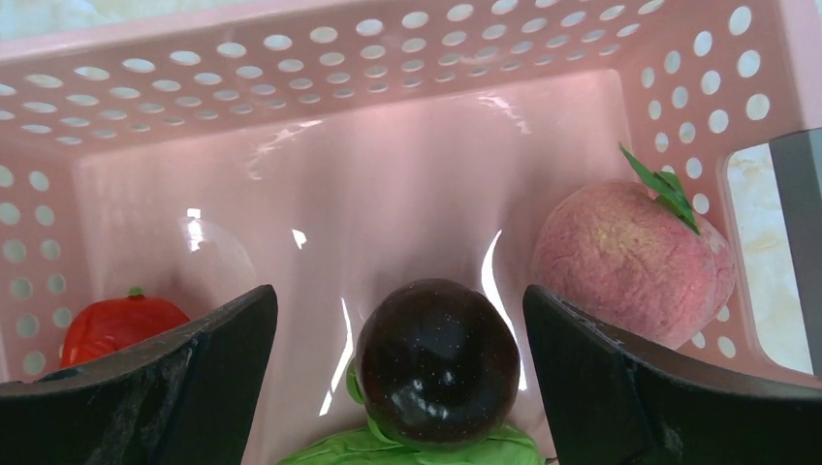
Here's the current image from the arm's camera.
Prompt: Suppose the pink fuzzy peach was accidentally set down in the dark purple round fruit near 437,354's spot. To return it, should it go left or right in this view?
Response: right

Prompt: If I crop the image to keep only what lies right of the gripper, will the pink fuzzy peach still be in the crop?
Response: yes

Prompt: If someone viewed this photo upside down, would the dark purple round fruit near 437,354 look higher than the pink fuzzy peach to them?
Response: yes

